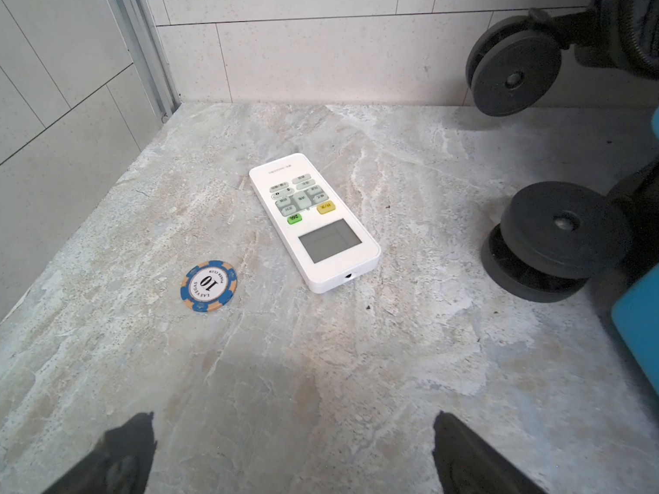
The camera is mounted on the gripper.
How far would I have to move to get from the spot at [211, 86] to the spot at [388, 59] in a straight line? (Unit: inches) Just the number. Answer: 9.5
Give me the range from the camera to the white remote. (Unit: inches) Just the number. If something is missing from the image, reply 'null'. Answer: 8.6
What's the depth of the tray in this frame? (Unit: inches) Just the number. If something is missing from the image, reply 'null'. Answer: null
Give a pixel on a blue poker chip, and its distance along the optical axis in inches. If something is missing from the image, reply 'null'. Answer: [208, 286], 8.0 in
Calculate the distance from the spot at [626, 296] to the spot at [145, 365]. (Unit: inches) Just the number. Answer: 10.7
